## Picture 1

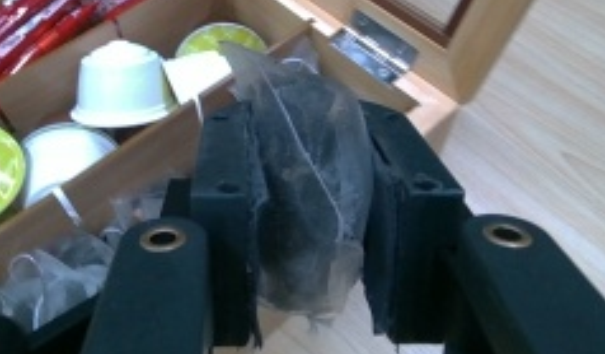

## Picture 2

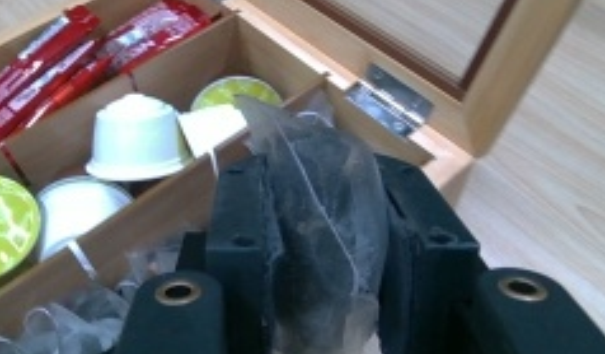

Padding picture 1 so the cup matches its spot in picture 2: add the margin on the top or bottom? Top
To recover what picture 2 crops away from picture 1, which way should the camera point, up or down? Down
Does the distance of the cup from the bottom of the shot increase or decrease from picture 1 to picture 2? Decrease
